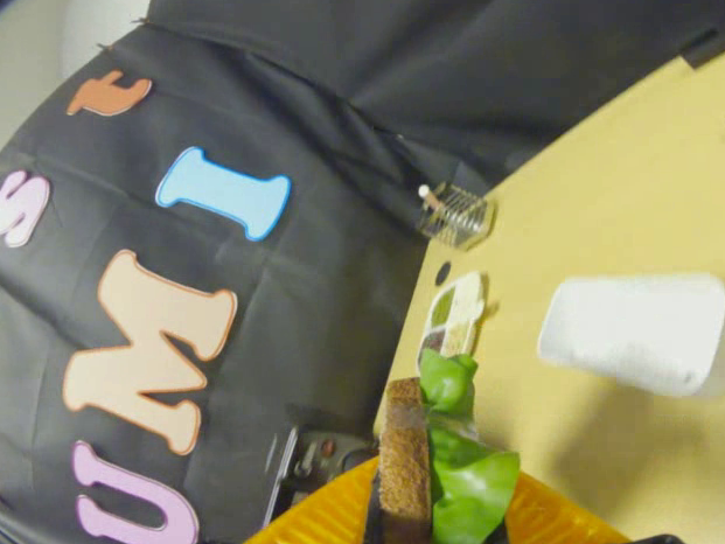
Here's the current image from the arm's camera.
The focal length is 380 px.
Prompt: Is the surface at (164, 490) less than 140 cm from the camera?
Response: Yes.

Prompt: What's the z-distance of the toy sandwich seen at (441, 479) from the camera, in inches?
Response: 4 in.

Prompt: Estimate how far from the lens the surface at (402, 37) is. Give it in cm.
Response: 72 cm.

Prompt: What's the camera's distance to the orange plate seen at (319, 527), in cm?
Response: 8 cm.

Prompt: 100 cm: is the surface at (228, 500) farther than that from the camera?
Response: No.

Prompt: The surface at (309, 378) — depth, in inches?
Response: 29 in.

